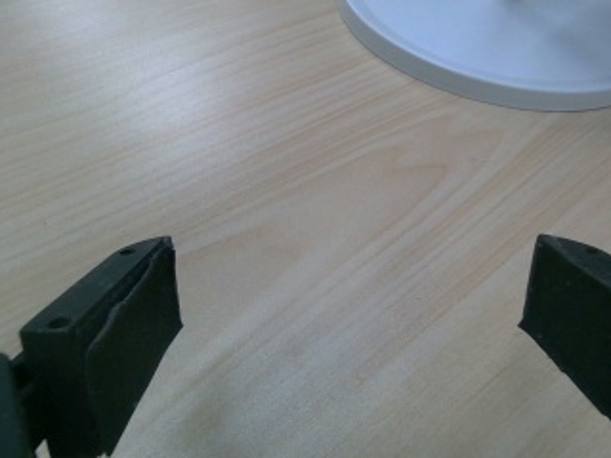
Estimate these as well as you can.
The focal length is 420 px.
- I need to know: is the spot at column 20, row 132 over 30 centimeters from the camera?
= no
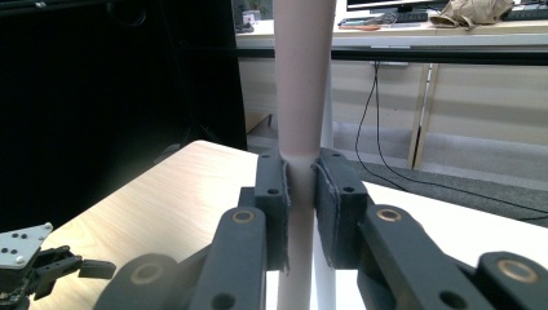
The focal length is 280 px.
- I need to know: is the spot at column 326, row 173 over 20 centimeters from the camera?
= no
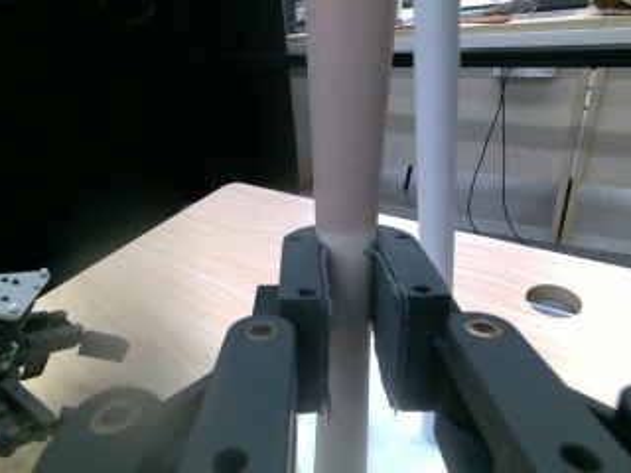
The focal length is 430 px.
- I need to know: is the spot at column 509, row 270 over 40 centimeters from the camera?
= yes
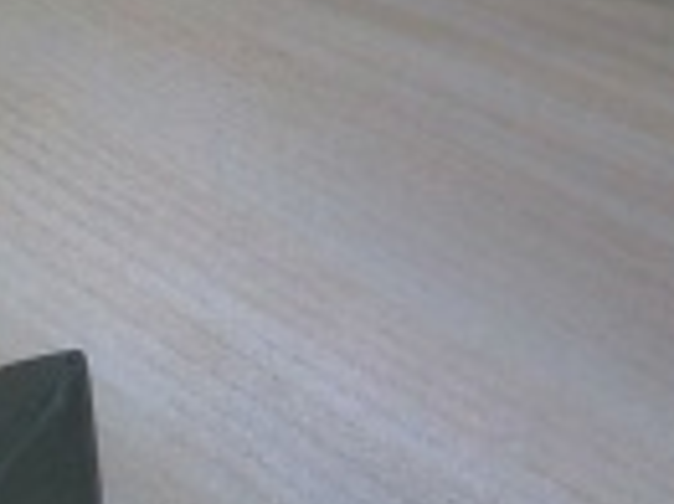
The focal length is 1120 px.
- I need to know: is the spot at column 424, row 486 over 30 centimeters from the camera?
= no
